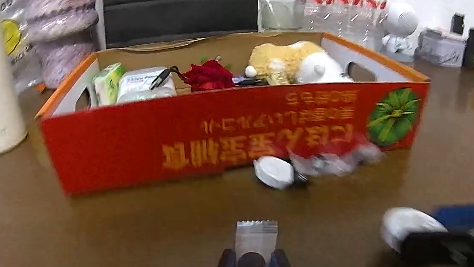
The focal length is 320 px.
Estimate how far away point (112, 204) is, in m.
0.222
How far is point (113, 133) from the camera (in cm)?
20.2
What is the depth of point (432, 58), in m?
0.639
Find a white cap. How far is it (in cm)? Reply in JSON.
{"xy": [276, 173], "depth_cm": 23.5}
